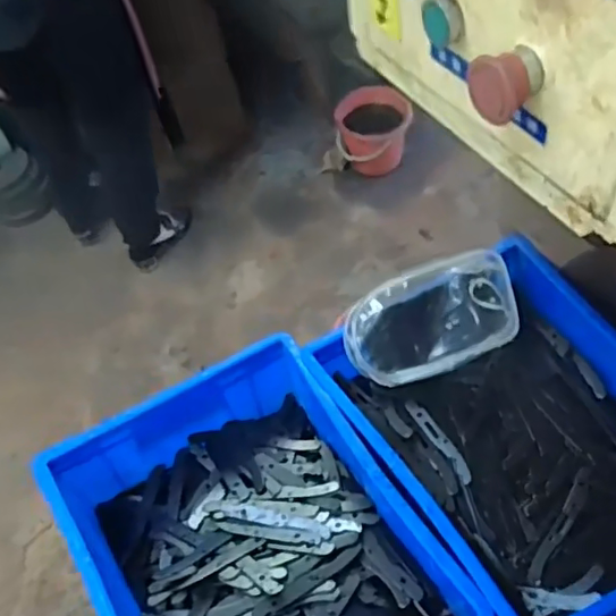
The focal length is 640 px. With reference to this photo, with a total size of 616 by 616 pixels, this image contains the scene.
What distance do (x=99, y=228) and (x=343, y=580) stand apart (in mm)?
1482

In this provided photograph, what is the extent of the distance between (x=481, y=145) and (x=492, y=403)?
1.104ft

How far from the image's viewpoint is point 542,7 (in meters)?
0.351

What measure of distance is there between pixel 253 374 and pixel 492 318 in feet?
0.943

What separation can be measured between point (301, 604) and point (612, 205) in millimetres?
451

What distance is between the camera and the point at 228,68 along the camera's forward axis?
2099mm

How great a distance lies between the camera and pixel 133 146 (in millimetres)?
1761

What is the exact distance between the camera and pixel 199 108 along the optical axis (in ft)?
6.961

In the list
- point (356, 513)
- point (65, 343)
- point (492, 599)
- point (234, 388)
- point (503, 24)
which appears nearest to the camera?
point (503, 24)

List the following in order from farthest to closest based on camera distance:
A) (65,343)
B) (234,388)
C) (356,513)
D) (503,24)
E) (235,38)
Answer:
(235,38)
(65,343)
(234,388)
(356,513)
(503,24)

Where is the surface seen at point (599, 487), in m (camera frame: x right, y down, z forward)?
(0.309, 0.190, 0.615)

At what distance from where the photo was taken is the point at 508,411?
0.692 meters

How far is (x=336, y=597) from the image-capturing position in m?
0.581

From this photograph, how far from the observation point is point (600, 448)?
63.9 centimetres

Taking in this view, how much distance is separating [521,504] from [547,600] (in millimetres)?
105

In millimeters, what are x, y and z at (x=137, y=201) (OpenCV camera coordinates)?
(-427, -258, 1816)

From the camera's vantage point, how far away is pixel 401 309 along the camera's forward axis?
0.697m

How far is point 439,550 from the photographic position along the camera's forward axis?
1.783 ft

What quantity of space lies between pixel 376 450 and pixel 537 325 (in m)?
0.259

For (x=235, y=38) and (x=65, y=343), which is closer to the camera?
(x=65, y=343)

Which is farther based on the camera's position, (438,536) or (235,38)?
(235,38)

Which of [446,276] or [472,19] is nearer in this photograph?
[472,19]

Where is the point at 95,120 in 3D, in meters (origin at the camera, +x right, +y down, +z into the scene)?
(-0.504, -0.441, 1.764)
